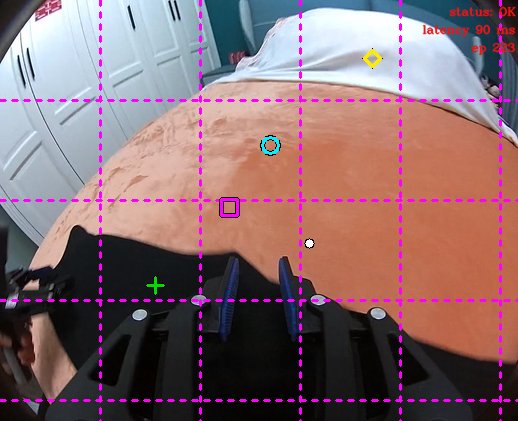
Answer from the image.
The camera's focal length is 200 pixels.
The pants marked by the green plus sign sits 170 millimeters from the camera.
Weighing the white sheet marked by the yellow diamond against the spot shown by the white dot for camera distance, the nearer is the spot shown by the white dot.
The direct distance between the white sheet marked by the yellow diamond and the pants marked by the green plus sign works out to 899 millimeters.
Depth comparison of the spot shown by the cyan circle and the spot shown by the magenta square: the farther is the spot shown by the cyan circle.
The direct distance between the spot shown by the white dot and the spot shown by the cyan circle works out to 208 millimeters.
